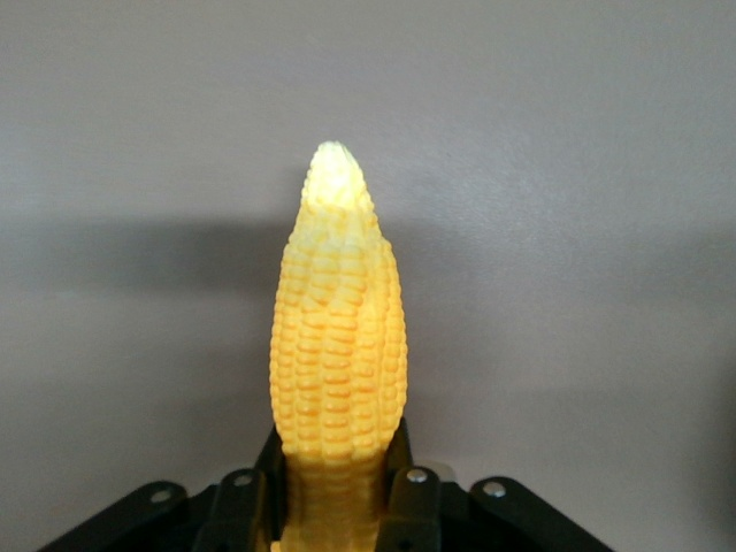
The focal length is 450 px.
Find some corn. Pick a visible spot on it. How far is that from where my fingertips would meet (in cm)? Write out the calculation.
Where the fingertips would meet: pixel (341, 439), depth: about 16.4 cm
Corn: pixel (338, 342), depth: about 12.8 cm
Ahead = object depth - fingertip depth = 12.8 - 16.4 = -3.6 cm
Right of the fingertips: about 0.2 cm
Down from the fingertips: about -4.1 cm
Straight-line distance = sqrt(ahead^2 + right^2 + down^2) = sqrt((-3.6)^2 + 0.2^2 + (-4.1)^2) = 5.5 cm
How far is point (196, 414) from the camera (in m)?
0.19
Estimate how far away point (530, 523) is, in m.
0.10
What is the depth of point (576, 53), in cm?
17.6
